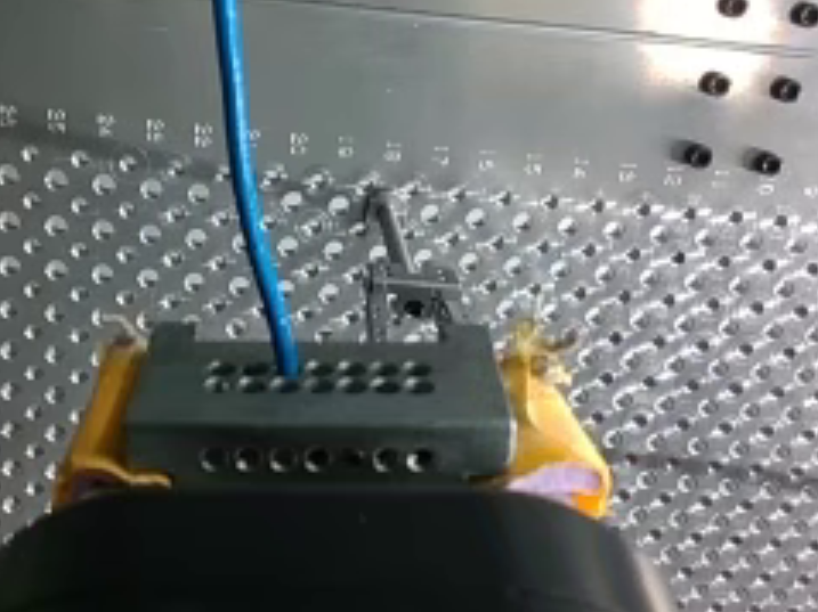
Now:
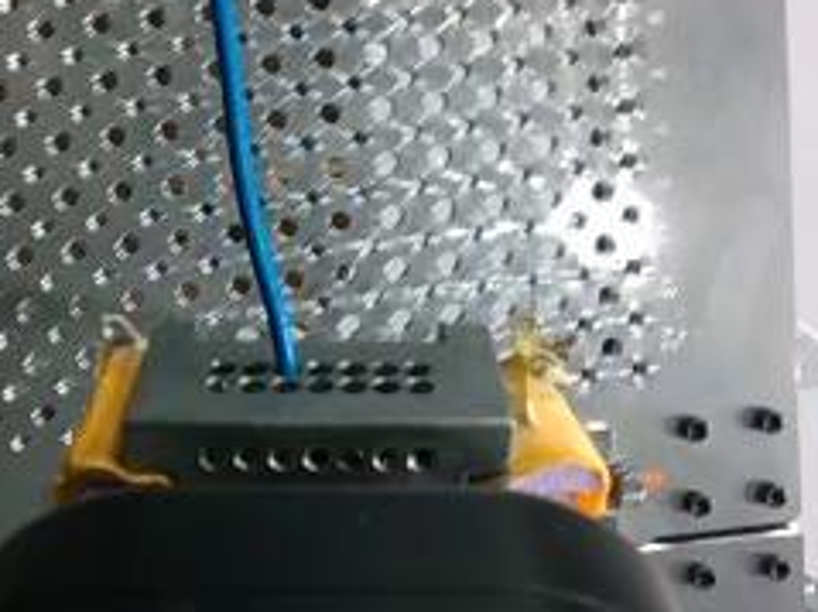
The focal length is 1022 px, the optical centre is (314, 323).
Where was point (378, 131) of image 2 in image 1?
out of view
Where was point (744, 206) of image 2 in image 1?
out of view
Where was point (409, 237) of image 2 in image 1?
out of view
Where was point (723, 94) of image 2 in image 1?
out of view
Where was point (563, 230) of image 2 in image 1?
out of view
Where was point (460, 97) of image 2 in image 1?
out of view
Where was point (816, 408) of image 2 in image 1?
out of view
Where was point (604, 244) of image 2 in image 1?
out of view
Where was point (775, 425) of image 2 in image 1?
out of view
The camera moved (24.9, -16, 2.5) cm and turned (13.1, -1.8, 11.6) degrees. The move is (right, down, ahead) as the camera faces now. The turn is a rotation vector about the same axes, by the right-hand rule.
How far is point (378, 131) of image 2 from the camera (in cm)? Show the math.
Same point in image 1: out of view, so can't triangulate
Estimated depth ≈ 38.2 cm
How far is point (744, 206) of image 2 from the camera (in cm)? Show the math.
Same point in image 1: out of view, so can't triangulate
Estimated depth ≈ 39.2 cm
